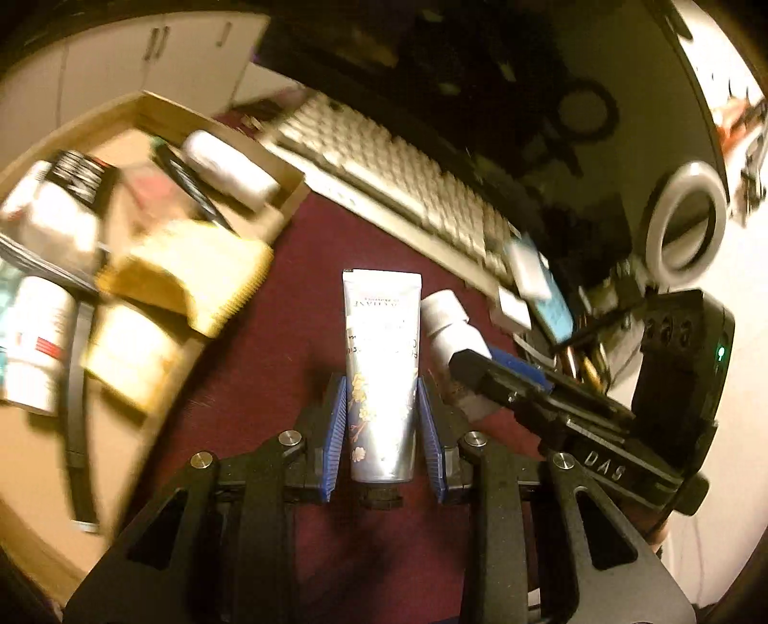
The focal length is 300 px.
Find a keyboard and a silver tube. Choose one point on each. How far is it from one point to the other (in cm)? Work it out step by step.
Keyboard: at (350, 161), depth: about 28.0 cm
Silver tube: at (382, 302), depth: about 12.8 cm
Difference across the image: about 15.9 cm
Depth difference = 28.0 - 12.8 = 15.2 cm
Straight-line distance = sqrt(difference across the image^2 + depth difference^2) = sqrt(15.9^2 + 15.2^2) = 22.0 cm
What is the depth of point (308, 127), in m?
0.268
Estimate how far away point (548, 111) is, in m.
0.270
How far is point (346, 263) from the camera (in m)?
0.242
